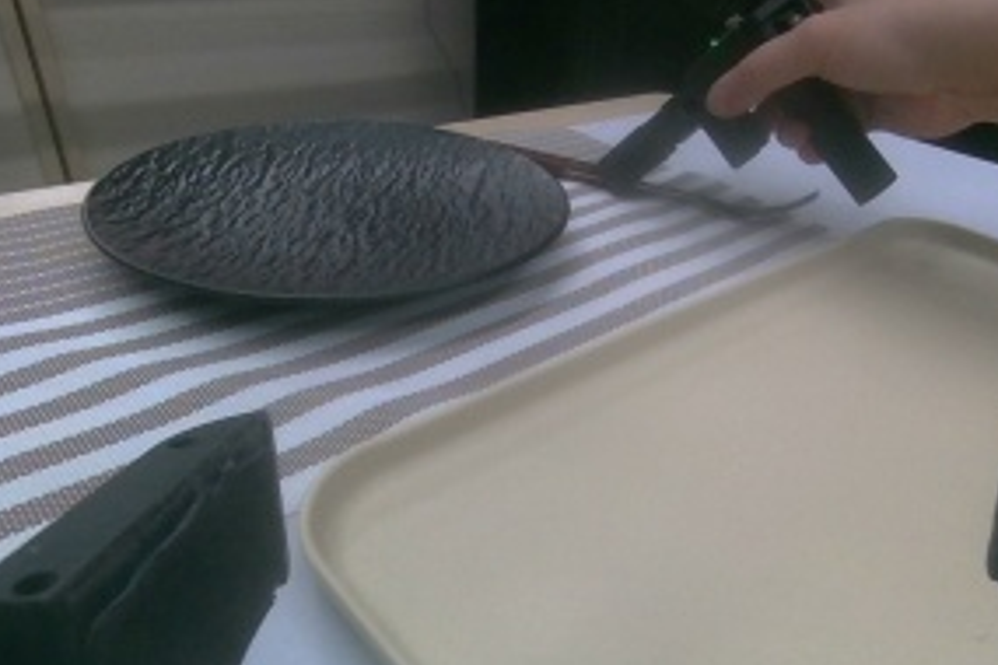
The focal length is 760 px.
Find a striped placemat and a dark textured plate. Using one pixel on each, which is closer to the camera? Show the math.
Striped placemat: at (15, 365), depth: about 25.5 cm
Dark textured plate: at (334, 208), depth: about 36.9 cm
Compare the depths: 25.5 < 36.9
Closer to the camera: striped placemat
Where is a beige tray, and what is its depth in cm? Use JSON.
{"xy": [649, 558], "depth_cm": 20.7}
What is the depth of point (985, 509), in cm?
23.7
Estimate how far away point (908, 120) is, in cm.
36.7
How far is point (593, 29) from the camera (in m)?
1.399
